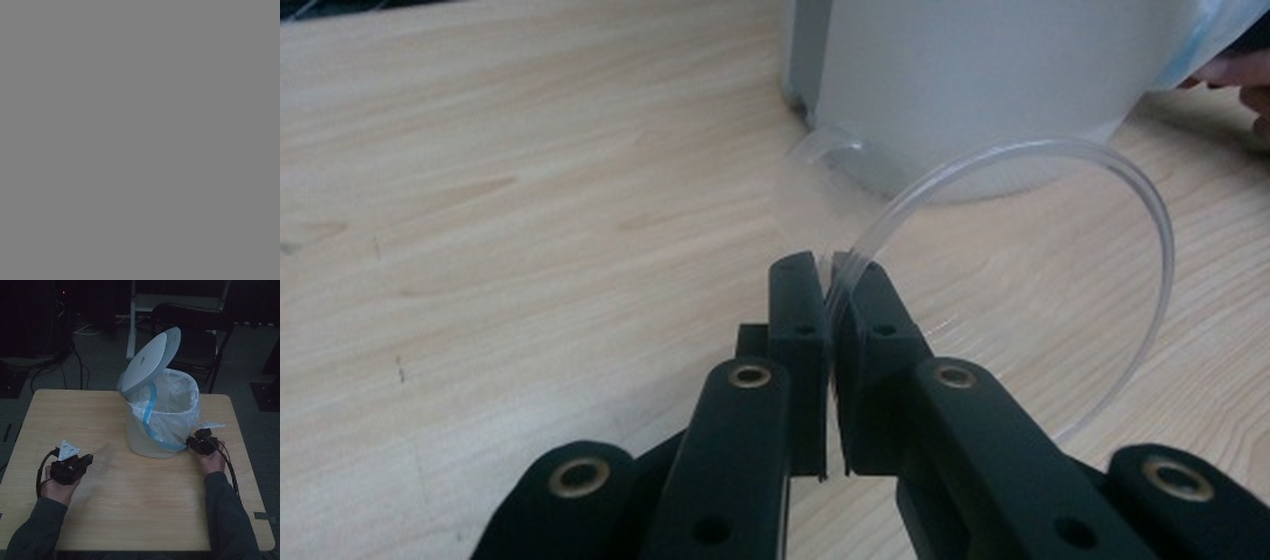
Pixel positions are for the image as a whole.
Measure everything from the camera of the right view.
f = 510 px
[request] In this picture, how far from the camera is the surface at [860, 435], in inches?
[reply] 3.3 inches.
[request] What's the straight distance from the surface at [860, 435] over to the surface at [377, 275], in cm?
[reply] 22.4 centimeters.
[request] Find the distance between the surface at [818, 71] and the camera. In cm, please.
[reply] 24.8 centimeters.
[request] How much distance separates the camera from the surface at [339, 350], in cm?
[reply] 19.0 centimeters.
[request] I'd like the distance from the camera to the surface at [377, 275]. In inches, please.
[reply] 8.3 inches.
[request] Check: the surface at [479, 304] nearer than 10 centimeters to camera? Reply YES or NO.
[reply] NO.
